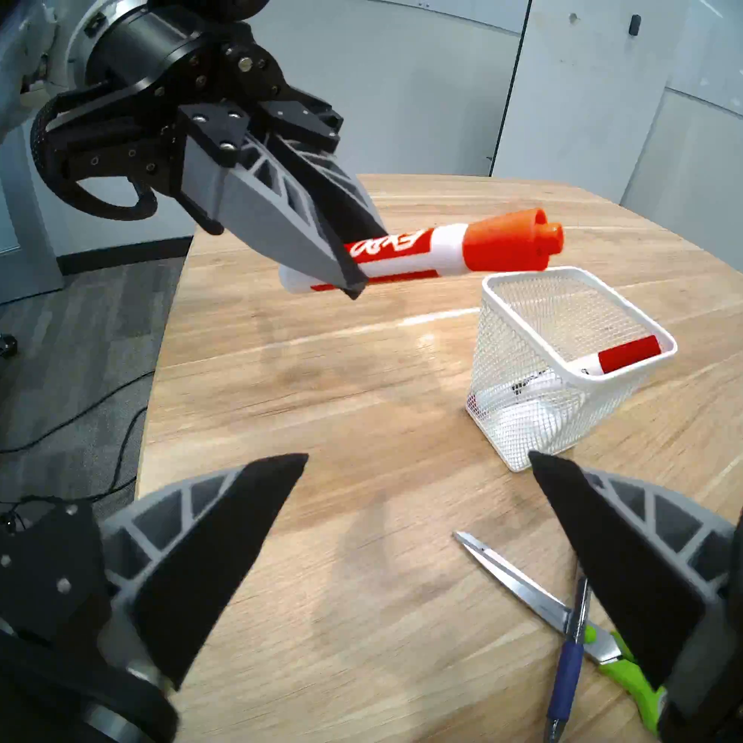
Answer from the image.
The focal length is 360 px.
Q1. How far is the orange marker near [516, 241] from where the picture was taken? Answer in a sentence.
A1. The depth at the orange marker near [516, 241] is 10 centimetres.

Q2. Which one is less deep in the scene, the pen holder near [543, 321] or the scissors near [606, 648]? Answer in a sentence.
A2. Between the pen holder near [543, 321] and the scissors near [606, 648], the one more in the foreground is the scissors.

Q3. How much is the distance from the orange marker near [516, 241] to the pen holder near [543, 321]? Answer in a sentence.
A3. The estimated distance from the pen holder near [543, 321] to the orange marker near [516, 241] is 18 centimetres.

